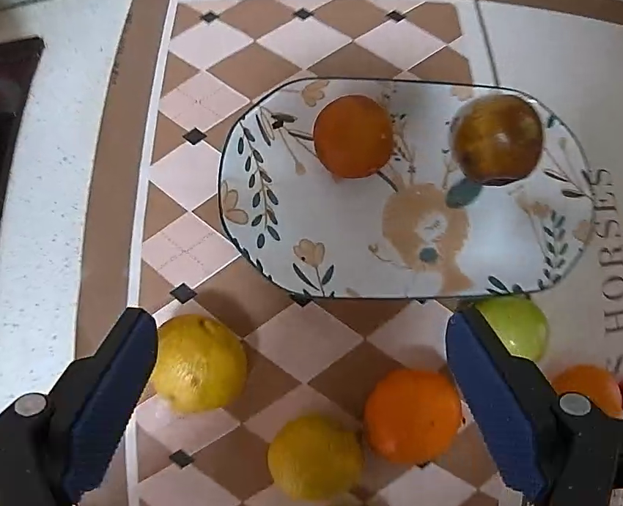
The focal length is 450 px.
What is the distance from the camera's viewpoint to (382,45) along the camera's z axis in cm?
34.3

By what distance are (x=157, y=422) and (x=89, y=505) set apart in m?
0.097

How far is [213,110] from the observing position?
33.1 centimetres

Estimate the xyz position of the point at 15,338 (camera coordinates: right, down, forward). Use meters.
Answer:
(-0.230, 0.076, 0.295)

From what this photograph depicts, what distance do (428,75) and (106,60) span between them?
0.280 m

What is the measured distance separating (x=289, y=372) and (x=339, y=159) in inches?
5.69

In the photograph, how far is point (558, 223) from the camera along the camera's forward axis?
0.996ft

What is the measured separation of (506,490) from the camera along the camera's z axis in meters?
0.281

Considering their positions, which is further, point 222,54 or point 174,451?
point 222,54

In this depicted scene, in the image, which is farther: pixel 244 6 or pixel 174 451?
pixel 244 6

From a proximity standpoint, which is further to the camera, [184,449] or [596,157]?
[596,157]

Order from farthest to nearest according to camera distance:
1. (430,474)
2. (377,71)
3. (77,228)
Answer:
(377,71) > (77,228) > (430,474)

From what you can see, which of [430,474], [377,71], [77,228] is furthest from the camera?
[377,71]

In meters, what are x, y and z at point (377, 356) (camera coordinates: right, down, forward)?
(0.045, 0.072, 0.299)

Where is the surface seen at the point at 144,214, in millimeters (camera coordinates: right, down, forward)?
(-123, -26, 314)

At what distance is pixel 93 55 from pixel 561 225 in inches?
16.48

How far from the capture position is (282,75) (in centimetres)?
33.7

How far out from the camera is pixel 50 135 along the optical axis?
32.6 cm

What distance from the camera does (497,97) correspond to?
0.270 m

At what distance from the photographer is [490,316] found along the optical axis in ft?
0.861

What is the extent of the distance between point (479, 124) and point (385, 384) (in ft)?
0.571

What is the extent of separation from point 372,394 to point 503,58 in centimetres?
29.8

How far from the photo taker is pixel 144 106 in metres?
0.330
